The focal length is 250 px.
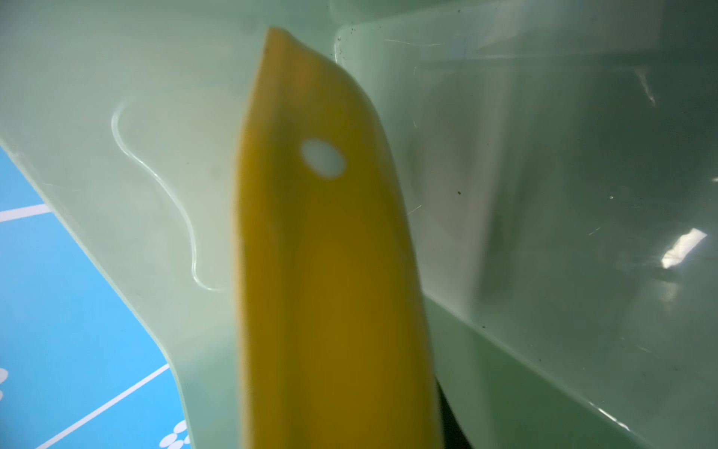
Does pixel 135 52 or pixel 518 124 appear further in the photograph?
pixel 135 52

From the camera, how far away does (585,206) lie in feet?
0.38

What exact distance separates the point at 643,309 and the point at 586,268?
0.087 feet

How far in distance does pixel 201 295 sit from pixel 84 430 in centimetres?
14.8

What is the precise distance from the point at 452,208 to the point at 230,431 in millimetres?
200

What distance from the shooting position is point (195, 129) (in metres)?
0.18

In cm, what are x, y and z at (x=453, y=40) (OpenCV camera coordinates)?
(3.7, -8.4, 12.7)

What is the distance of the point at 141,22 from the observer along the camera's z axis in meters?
0.14

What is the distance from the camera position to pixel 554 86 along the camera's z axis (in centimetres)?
10.6

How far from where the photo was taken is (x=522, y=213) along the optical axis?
5.37 inches

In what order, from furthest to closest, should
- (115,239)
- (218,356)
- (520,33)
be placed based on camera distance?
(218,356), (115,239), (520,33)

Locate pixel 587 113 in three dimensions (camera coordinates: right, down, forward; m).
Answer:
(0.085, -0.040, 0.102)

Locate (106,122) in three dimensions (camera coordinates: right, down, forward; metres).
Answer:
(-0.165, -0.054, 0.152)

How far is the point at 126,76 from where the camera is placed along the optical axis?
151 mm

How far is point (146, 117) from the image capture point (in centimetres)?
16.2

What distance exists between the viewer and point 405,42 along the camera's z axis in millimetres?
149

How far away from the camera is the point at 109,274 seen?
0.17 metres

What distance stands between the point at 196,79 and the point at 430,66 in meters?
0.16

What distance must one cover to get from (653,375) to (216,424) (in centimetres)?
25.2

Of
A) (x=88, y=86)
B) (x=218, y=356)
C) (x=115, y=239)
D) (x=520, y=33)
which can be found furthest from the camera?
(x=218, y=356)

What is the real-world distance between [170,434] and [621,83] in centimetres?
44.4

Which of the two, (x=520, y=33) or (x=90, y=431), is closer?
(x=520, y=33)

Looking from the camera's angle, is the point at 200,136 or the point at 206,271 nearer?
the point at 200,136
